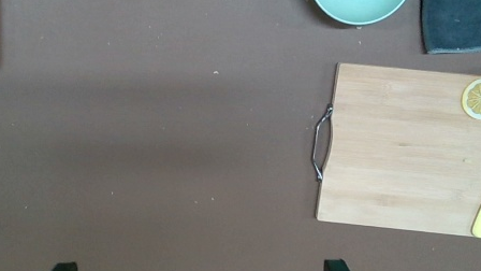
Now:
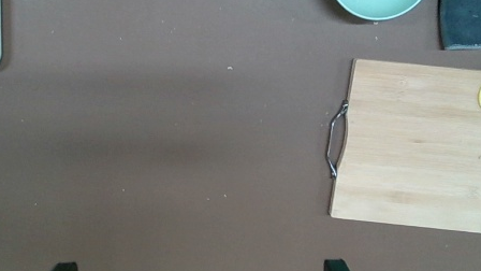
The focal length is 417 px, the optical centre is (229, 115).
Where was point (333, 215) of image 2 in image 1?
[319, 218]
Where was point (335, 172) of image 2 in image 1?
[321, 175]
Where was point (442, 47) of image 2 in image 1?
[425, 51]
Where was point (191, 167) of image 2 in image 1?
[179, 170]
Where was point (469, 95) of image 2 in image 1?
[452, 98]
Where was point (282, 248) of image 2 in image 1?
[270, 251]
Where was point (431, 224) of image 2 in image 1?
[417, 227]
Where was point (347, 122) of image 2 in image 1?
[332, 125]
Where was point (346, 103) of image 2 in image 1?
[330, 107]
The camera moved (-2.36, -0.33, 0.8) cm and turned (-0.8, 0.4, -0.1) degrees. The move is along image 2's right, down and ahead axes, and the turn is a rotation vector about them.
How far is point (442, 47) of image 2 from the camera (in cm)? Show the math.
In image 1: (425, 51)
Lens distortion: small
Without the rotation = (425, 51) rotated by (0.8, -0.4, 0.1) degrees = (422, 46)
Shift in x = 422 - 442 = -20 px
Pixels from centre = 422 - 229 = 193 px
Depth = (focal length * move right - pixels from centre * move ahead) / shift = (417 * (-2.36) - 193 * 0.8) / (-20) = (-984.12 - 154.4) / (-20) = -1138.52 / (-20) = 56.9 cm
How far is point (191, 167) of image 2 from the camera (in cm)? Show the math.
In image 1: (179, 170)
Lens distortion: small
Without the rotation = (179, 170) rotated by (0.8, -0.4, 0.1) degrees = (176, 164)
Shift in x = 176 - 191 = -15 px
Pixels from centre = 176 - 229 = -53 px
Depth = (focal length * move right - pixels from centre * move ahead) / shift = (417 * (-2.36) - (-53) * 0.8) / (-15) = (-984.12 - (-42.4)) / (-15) = -941.72 / (-15) = 62.8 cm
